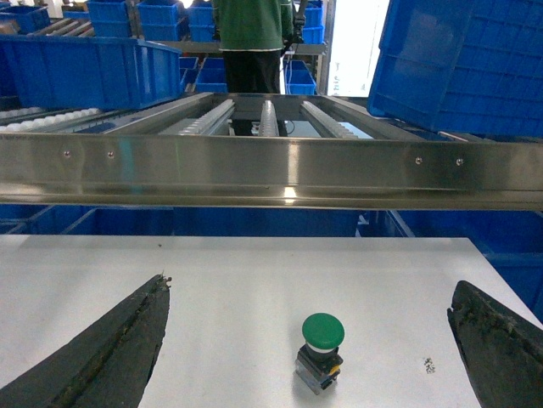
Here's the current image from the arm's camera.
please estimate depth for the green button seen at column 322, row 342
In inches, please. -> 11.9 inches.
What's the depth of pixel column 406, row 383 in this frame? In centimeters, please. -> 33.4 centimeters.
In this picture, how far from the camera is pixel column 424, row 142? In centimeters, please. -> 44.4 centimeters.
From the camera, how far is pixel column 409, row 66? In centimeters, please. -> 56.1 centimeters.
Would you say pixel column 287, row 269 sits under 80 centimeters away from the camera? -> Yes.
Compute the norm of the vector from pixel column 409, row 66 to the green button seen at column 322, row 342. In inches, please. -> 18.7 inches.
